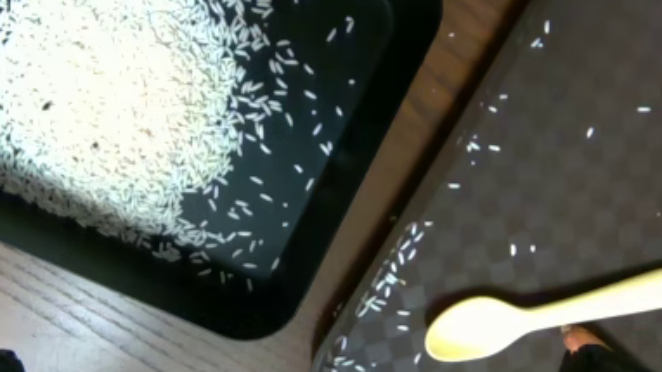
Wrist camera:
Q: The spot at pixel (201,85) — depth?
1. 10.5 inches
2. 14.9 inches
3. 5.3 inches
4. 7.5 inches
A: 1.
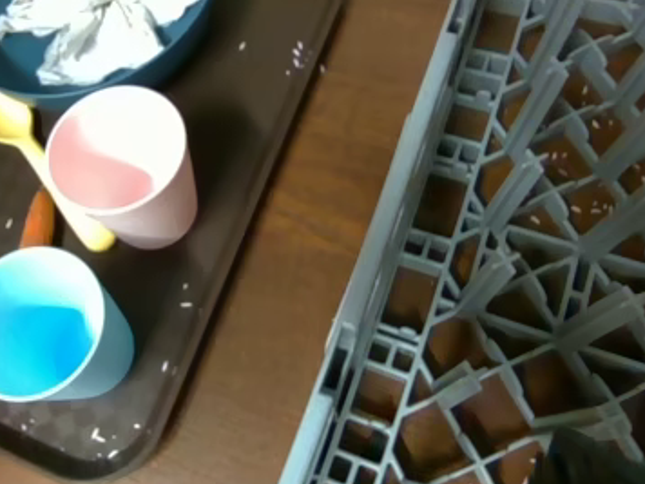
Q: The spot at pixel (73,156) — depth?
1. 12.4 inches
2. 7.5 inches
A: 1.
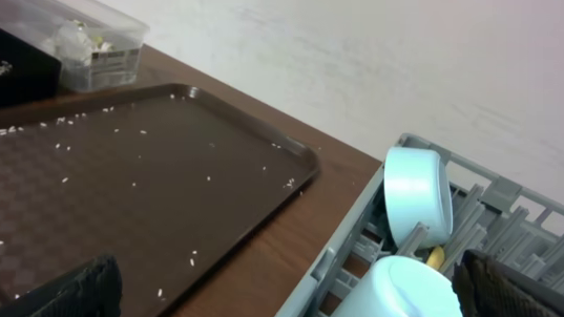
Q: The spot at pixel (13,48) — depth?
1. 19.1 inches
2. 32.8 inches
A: 1.
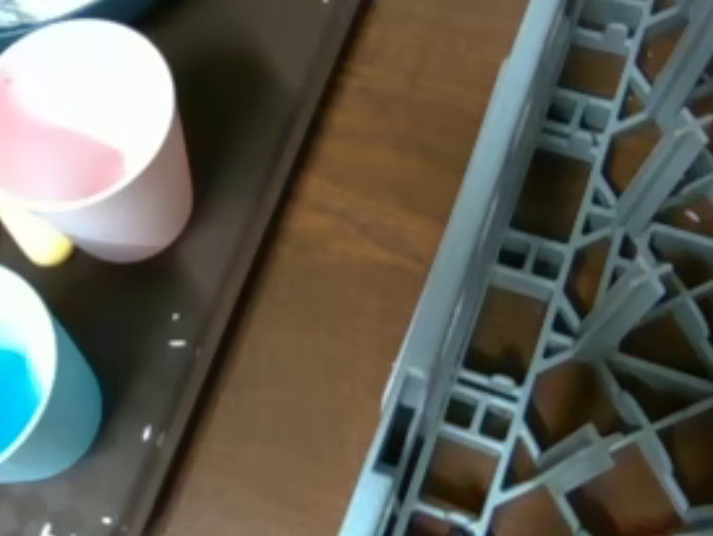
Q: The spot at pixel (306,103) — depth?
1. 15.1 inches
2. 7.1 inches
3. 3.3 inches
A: 1.
